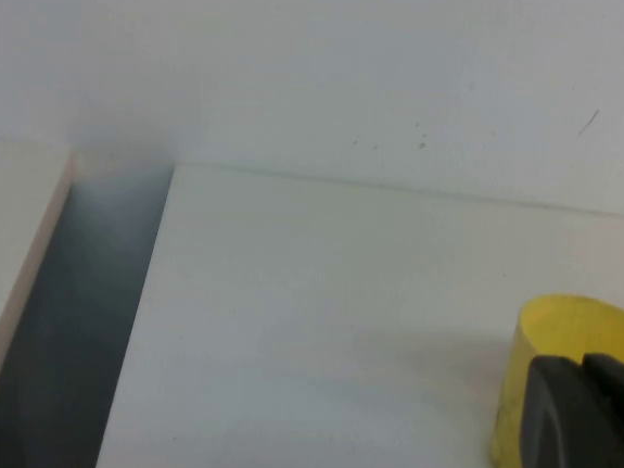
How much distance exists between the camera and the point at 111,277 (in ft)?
2.11

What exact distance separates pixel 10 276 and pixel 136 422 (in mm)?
150

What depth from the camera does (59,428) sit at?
2.430ft

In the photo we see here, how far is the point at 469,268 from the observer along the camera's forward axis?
0.52 metres

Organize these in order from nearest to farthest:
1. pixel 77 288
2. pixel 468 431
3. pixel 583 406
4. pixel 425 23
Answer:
pixel 583 406 < pixel 468 431 < pixel 425 23 < pixel 77 288

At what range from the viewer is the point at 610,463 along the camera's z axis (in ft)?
0.25

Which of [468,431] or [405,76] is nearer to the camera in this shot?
[468,431]

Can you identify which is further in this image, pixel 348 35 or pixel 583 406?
pixel 348 35

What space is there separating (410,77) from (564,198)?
204 millimetres

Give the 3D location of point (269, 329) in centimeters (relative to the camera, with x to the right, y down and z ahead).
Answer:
(-2.7, 6.0, 41.4)

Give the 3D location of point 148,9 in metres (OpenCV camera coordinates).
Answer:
(-0.128, -0.175, 0.517)

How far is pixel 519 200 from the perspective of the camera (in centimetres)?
63.5

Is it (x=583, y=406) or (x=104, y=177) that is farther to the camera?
(x=104, y=177)

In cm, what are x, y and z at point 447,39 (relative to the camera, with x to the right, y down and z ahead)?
(11.2, -16.1, 54.6)

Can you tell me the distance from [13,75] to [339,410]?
386 mm

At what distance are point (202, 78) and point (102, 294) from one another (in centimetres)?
24.5

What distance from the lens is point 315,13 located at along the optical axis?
0.53m

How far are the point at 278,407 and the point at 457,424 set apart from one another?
101 mm

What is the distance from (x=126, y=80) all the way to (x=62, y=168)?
91mm

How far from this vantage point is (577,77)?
1.877 ft

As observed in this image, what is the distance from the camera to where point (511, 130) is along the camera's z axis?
59.5cm

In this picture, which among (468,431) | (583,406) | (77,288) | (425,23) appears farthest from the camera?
(77,288)

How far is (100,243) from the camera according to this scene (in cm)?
62.4
